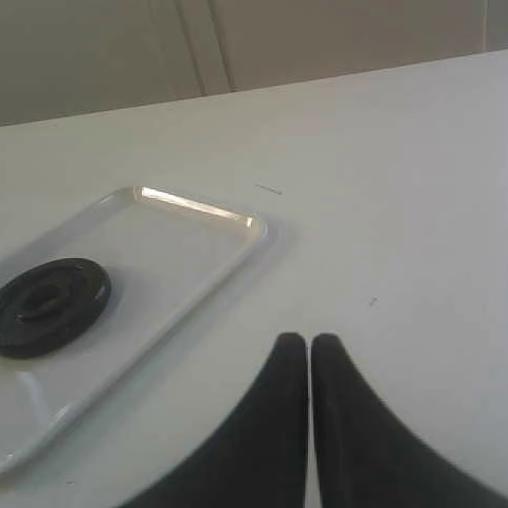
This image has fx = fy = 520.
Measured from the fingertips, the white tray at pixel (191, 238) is 33.1 cm away.
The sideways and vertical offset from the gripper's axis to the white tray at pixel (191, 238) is 8.9 cm left and 8.4 cm down.
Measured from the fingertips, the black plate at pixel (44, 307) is 31.0 cm away.
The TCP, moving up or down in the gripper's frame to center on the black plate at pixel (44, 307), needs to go 10.6 cm down.
